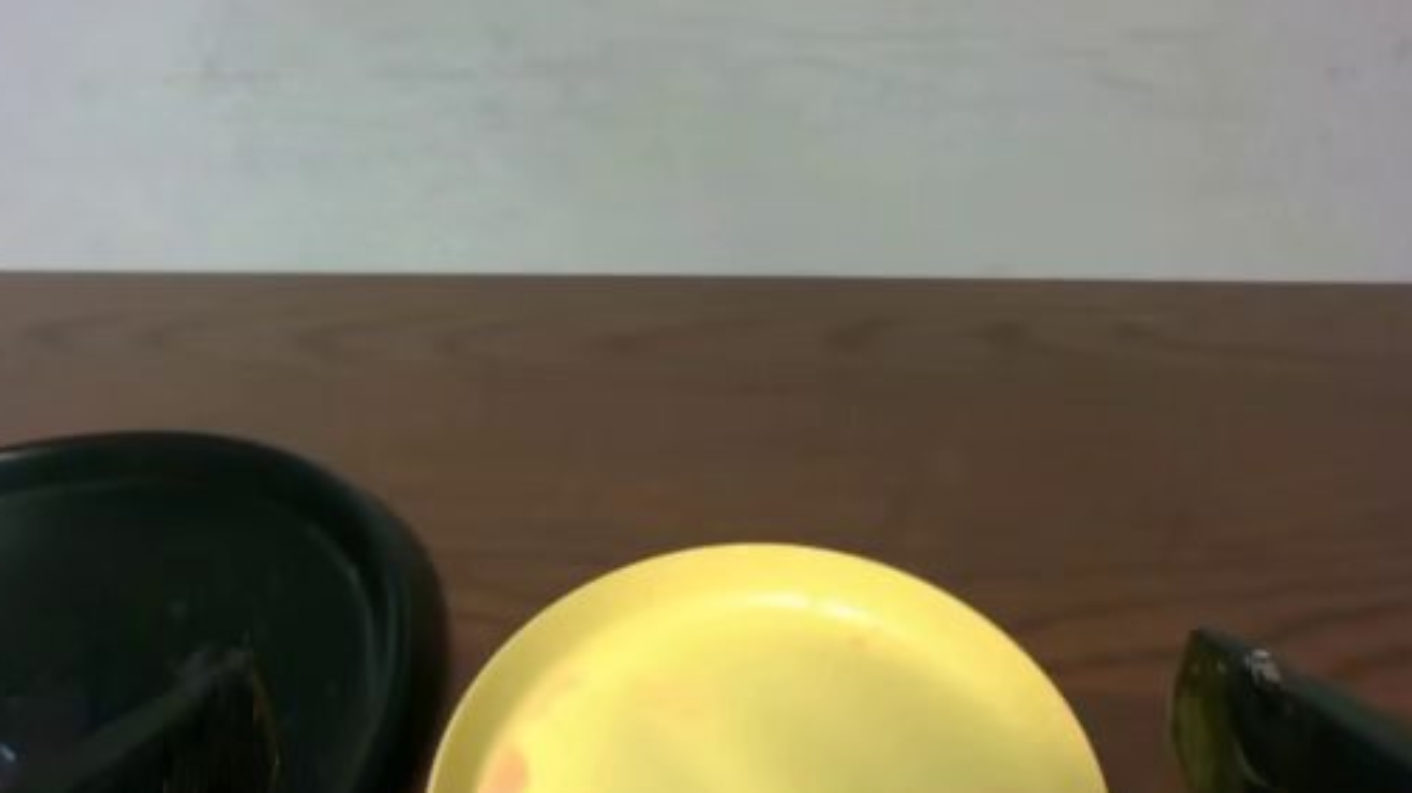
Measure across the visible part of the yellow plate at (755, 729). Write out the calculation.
True span ≈ 18.8 cm
Opposite edges: (454, 722), (1075, 722)
Span in the image = 1075 - 454 = 621 px
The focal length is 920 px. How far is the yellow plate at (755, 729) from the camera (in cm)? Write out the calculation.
Distance from the camera = focal length * true span / span in the image = 920 * 18.8 / 621 = 27.9 cm
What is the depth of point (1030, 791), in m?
0.266
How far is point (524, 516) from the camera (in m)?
0.410
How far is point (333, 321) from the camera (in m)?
0.594
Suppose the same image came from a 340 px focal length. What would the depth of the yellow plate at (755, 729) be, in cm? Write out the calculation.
Distance from the camera = focal length * true span / span in the image = 340 * 18.8 / 621 = 10.3 cm
